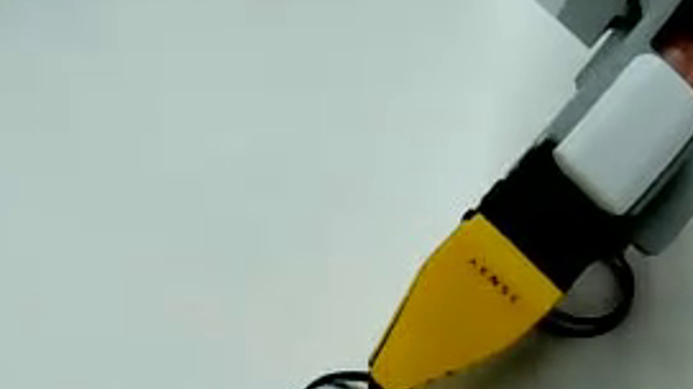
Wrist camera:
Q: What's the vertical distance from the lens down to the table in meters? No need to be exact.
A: roughly 0.15 m
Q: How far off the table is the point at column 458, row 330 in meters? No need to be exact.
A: roughly 0.05 m
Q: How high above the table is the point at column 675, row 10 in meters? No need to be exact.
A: roughly 0.11 m
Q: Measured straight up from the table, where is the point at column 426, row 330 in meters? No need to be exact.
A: roughly 0.05 m
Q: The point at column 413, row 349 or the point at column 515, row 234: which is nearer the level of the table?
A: the point at column 413, row 349
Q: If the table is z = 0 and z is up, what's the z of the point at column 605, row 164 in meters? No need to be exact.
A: roughly 0.08 m
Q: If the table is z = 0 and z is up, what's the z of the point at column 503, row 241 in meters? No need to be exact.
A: roughly 0.06 m
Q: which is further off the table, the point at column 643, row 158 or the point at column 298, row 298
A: the point at column 643, row 158
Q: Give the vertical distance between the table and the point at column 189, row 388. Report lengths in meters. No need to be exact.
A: roughly 0.00 m
